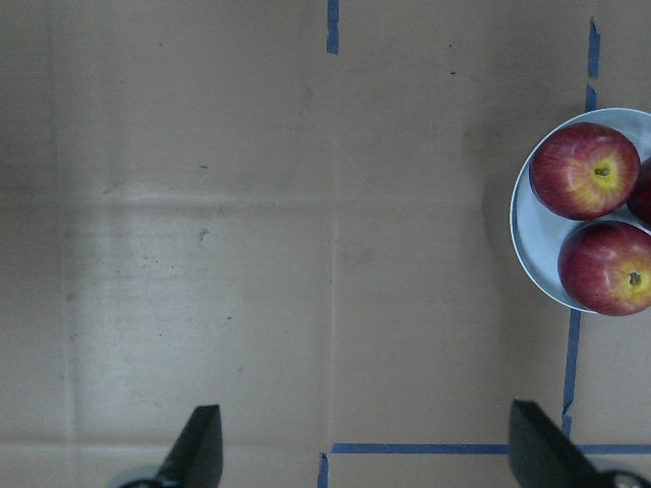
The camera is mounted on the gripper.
**Compute the x-y correction (gripper frame, no approach) needed to point the gripper at the apple @ 584,168.**
7.2 in to the right and 3.7 in up, then it's aligned.

